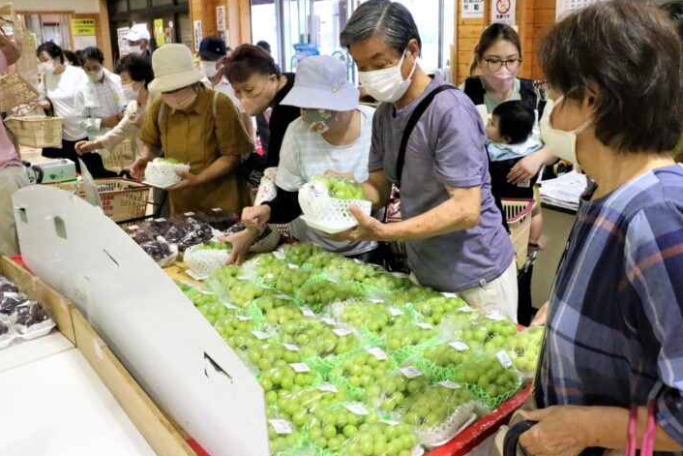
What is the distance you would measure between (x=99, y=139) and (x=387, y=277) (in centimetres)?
315

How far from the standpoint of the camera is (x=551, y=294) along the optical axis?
1.01 m

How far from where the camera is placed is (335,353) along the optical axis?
1.52m

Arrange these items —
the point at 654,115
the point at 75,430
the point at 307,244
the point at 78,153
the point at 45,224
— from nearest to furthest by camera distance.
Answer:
the point at 654,115 < the point at 75,430 < the point at 45,224 < the point at 307,244 < the point at 78,153

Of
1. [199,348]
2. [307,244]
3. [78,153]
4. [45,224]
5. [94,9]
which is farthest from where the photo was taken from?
[94,9]

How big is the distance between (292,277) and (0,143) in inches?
68.9

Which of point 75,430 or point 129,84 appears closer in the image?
point 75,430

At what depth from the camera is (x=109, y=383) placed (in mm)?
1449

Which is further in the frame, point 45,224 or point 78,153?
point 78,153

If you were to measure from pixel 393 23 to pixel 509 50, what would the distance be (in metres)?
1.60

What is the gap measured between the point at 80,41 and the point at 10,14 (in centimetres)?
1169

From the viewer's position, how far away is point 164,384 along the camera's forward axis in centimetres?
123

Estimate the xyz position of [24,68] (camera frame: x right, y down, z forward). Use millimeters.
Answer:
(-2245, -1131, 4077)

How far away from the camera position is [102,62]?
616 centimetres

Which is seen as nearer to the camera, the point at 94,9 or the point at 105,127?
the point at 105,127

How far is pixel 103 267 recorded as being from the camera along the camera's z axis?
4.65ft

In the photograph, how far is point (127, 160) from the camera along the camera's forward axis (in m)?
5.70

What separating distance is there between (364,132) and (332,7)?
291 inches

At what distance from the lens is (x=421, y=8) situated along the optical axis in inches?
301

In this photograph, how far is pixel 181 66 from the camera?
2.83 metres

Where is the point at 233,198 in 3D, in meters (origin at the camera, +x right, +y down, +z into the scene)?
(-0.57, -0.15, 3.05)

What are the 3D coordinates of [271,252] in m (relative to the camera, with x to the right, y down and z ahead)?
(-0.29, 0.10, 2.36)

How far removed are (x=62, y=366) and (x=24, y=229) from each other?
2.26 ft
